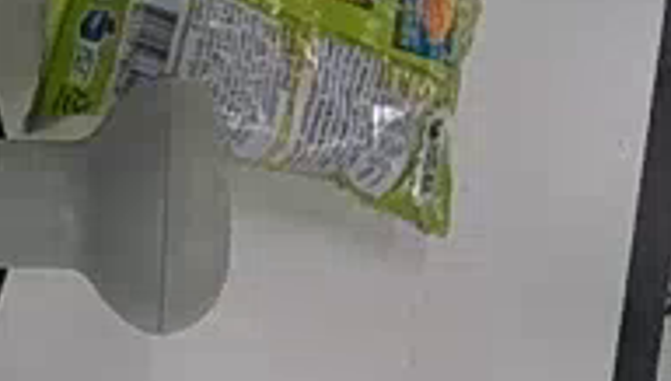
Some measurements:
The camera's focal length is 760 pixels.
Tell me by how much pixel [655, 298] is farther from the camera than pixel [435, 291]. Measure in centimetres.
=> 181.8
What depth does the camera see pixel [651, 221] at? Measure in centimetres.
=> 222.2
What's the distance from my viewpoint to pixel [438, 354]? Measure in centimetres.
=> 44.0
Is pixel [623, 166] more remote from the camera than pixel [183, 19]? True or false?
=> true
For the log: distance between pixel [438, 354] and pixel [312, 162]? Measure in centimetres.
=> 17.1
